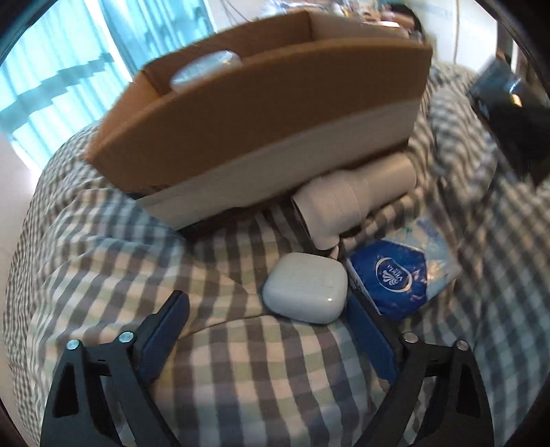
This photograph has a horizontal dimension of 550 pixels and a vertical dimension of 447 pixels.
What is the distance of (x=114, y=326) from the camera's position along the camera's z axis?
8.0cm

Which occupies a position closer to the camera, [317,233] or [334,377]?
[334,377]

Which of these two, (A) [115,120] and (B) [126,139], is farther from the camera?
(A) [115,120]

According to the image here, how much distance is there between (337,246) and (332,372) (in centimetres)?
8.6

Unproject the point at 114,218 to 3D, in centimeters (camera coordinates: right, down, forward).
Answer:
(-13.2, -1.5, 14.8)

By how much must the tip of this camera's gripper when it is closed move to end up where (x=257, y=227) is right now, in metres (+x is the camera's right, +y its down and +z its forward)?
(-0.007, -0.041, 0.028)

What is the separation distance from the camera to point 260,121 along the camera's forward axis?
0.294 feet

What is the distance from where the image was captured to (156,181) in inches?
3.88

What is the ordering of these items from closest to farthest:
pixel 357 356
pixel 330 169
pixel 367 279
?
pixel 357 356, pixel 367 279, pixel 330 169

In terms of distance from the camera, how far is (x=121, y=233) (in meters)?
0.141

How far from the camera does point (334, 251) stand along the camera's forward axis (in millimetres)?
145

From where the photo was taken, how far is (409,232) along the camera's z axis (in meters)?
0.120

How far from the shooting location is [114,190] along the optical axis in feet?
0.554

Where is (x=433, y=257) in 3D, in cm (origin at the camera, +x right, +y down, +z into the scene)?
(10.9, 1.4, 10.7)

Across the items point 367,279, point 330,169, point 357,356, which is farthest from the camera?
point 330,169

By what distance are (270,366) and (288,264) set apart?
64 mm

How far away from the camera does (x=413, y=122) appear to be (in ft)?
0.391

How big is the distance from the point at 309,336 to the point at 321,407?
41 millimetres

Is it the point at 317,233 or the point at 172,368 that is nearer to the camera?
the point at 172,368

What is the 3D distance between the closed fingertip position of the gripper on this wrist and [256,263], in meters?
0.024

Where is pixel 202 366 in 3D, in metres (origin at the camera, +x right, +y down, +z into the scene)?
(-0.030, 0.061, 0.083)

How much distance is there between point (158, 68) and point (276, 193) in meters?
0.209

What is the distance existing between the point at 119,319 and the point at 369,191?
0.171 meters

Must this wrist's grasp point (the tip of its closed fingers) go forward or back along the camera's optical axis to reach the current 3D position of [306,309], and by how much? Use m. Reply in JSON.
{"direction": "back", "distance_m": 0.020}

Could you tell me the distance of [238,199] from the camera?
13.4 centimetres

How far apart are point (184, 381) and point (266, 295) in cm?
6.7

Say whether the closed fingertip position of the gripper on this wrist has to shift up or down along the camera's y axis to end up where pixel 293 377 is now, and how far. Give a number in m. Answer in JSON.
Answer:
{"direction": "down", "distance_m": 0.033}
